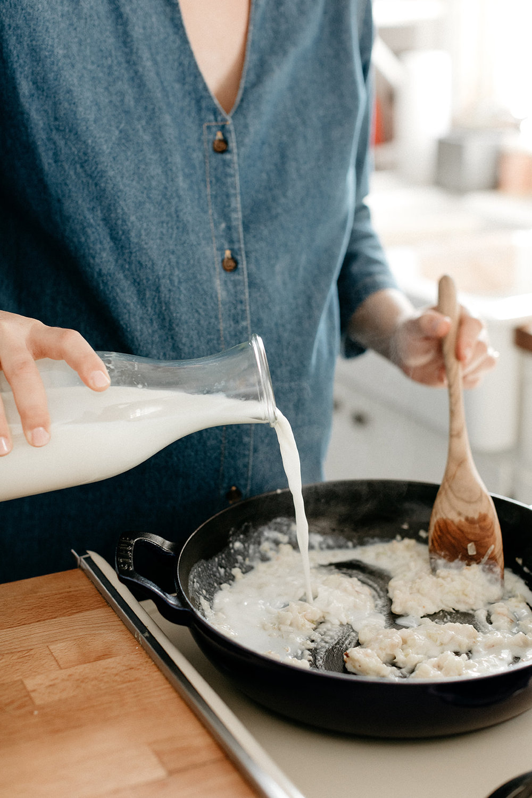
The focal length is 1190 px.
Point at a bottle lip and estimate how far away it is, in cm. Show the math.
Location: (265, 380)
Edges: (255, 333), (273, 425)
Size in pixels = √((273 − 255)² + (425 − 333)²) = 94 px
True size ≈ 7.3 cm
Distance = focal length × true size ÷ size in pixels = 1190 × 7.3 ÷ 94 = 92.4 cm
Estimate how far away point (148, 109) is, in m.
1.069
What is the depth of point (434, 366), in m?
1.196
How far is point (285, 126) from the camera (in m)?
1.159
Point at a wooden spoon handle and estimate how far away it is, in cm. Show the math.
Location: (454, 370)
Edges: (446, 274), (460, 456)
Size in pixels = √((460 − 446)² + (456 − 274)²) = 183 px
True size ≈ 17.2 cm
Distance = focal length × true size ÷ size in pixels = 1190 × 17.2 ÷ 183 = 111.8 cm
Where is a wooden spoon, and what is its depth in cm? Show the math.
Location: (462, 479)
Edges: (445, 275), (469, 563)
Size in pixels = √((469 − 445)² + (563 − 275)²) = 289 px
True size ≈ 25.6 cm
Distance = focal length × true size ÷ size in pixels = 1190 × 25.6 ÷ 289 = 105.4 cm
